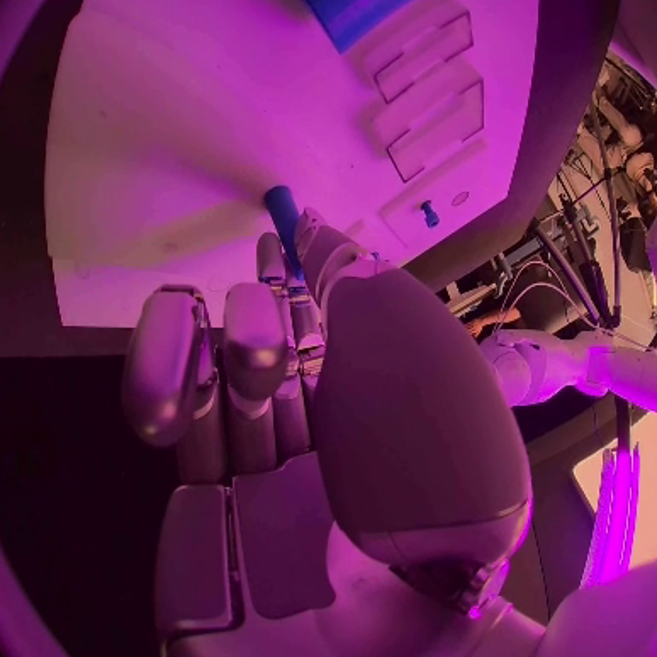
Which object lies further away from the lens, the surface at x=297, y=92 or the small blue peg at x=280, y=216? The small blue peg at x=280, y=216, I'd say.
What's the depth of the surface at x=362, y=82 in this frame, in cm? Maybe 9.1 centimeters.
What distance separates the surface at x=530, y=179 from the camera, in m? Maybe 0.228 meters.
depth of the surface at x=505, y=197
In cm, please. Depth: 25.5 centimeters.
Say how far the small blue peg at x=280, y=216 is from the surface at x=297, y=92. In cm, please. Estimated: 5.5 centimeters.
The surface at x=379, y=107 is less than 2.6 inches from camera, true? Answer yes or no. No
